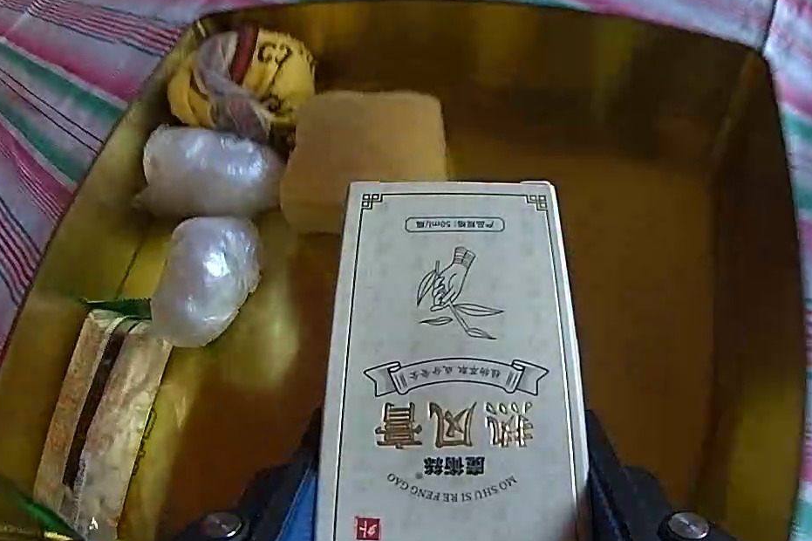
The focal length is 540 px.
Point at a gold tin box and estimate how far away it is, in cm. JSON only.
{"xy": [740, 211], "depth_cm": 19.0}
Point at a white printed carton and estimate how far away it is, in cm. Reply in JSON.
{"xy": [454, 383], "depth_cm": 10.5}
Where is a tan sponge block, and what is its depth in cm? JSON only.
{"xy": [366, 150], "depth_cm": 19.7}
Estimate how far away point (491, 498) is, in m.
0.093
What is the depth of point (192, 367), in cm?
20.4
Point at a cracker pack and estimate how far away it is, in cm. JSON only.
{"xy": [98, 418], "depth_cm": 17.0}
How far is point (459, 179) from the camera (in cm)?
22.6
